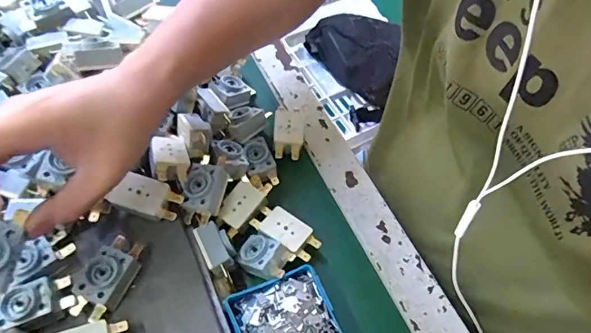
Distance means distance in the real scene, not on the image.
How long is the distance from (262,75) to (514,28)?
26.3 centimetres

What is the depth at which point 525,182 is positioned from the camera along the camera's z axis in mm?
273

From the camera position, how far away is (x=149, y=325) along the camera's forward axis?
0.287 meters

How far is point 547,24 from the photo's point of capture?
0.722 feet

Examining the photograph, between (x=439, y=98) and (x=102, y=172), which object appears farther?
(x=439, y=98)

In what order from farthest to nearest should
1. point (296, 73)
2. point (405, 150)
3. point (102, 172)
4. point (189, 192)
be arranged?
point (296, 73), point (405, 150), point (189, 192), point (102, 172)

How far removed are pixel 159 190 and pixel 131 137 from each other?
0.072m

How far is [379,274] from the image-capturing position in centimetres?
33.7

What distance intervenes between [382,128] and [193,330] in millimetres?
271

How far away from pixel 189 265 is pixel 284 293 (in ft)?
0.248

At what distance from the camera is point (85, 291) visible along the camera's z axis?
28.2 cm

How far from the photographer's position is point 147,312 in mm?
292

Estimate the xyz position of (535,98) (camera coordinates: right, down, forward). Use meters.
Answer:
(0.140, -0.039, 0.246)

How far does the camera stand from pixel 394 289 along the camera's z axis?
329mm

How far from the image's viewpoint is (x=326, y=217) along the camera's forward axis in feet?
1.186

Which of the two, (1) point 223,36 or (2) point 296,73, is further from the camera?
(2) point 296,73

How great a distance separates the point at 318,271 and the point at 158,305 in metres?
0.123

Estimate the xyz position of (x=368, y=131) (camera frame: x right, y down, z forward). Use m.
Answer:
(0.116, -0.055, 0.677)

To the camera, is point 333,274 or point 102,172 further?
point 333,274

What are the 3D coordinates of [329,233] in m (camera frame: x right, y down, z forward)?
(0.029, 0.057, 0.350)

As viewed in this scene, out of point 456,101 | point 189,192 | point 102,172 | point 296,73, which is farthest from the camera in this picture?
point 296,73

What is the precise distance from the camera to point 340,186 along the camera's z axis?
383 mm

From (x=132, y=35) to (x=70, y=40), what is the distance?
56 mm
